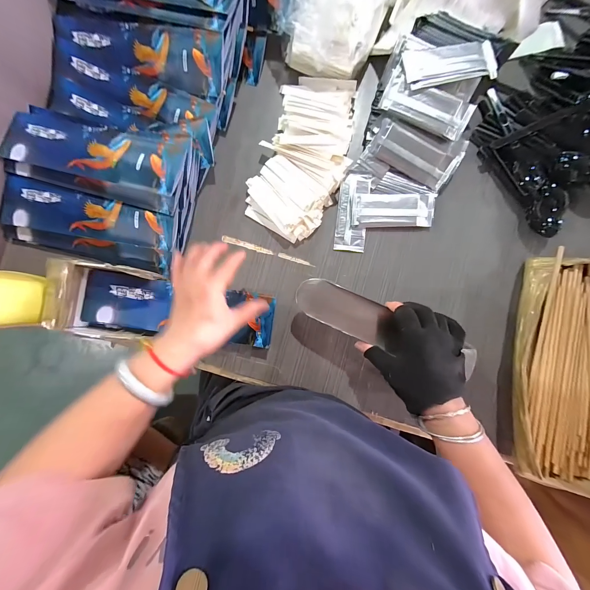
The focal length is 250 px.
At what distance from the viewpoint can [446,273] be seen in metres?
0.396

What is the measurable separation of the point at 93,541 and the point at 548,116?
2.228 feet

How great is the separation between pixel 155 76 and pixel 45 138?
18.3cm

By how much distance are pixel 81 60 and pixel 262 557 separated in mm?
649

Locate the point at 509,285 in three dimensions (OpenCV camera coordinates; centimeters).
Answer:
(33.0, -1.4, 39.2)

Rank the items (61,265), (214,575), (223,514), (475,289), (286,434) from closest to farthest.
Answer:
(214,575) → (223,514) → (286,434) → (61,265) → (475,289)

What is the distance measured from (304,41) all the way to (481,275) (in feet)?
1.417

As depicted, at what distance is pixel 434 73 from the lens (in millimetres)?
352

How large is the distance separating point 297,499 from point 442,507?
0.358 feet

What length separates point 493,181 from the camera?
1.301ft

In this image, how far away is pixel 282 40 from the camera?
1.324 feet

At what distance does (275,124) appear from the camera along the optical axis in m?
0.411

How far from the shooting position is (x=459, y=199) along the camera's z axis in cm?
39.6

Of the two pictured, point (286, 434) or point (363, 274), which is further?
point (363, 274)

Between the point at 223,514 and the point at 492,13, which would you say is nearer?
the point at 223,514

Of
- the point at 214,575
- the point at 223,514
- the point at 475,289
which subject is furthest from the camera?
the point at 475,289

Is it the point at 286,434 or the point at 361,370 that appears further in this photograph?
the point at 361,370

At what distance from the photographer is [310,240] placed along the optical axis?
403 mm

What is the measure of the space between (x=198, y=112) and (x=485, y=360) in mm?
583

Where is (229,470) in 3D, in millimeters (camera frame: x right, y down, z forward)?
(-48, 128, 186)

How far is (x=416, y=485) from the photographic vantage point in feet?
0.647

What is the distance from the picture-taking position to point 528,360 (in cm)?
35.0

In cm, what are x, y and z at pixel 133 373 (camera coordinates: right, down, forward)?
(-16.8, 8.2, 26.5)
